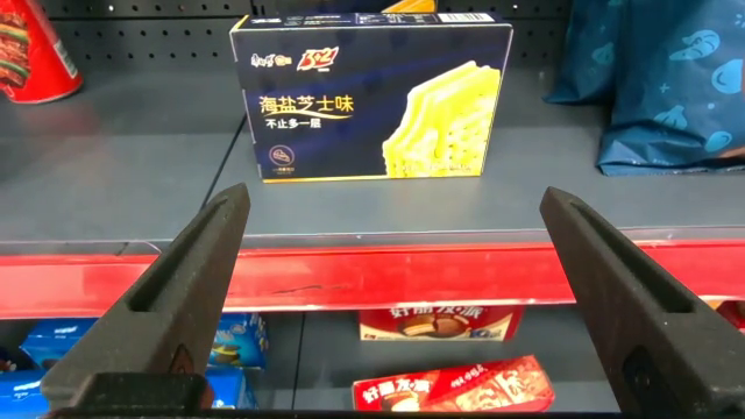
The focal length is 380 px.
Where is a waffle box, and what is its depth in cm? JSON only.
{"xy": [370, 86], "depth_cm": 30.2}
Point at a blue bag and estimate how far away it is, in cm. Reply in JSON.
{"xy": [676, 132], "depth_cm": 33.3}
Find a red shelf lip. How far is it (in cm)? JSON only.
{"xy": [482, 274], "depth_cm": 28.4}
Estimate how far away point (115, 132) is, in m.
0.40
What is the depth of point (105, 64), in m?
0.53
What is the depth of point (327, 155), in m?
0.34
